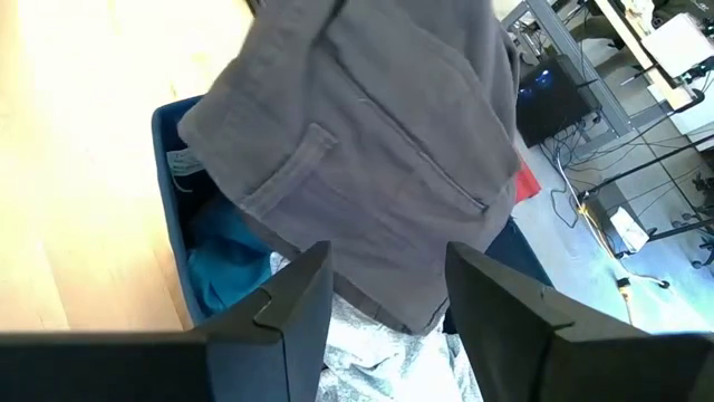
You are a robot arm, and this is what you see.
Would the gripper still be short of the turquoise garment @ (229,256) after advancing 10 cm in the direction it points? Write 1 for yes and 0 for no.

1

left/right distance from the fingertips to the turquoise garment @ (229,256)

From here, 11.9 cm to the left.

